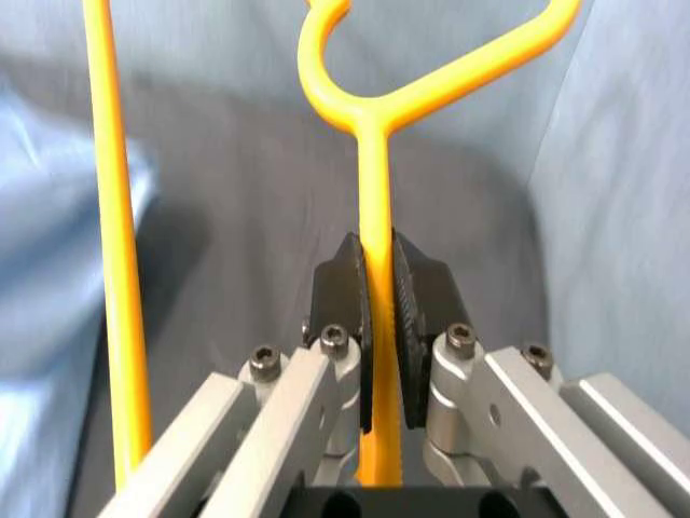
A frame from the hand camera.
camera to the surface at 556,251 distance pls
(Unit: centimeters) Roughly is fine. approximately 23 centimeters
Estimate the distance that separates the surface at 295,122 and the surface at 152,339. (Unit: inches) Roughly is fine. approximately 7 inches
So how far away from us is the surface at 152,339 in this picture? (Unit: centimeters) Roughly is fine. approximately 22 centimeters
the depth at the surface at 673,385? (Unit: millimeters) approximately 127 millimeters
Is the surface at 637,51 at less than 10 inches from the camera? yes
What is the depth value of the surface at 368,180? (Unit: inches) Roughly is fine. approximately 5 inches
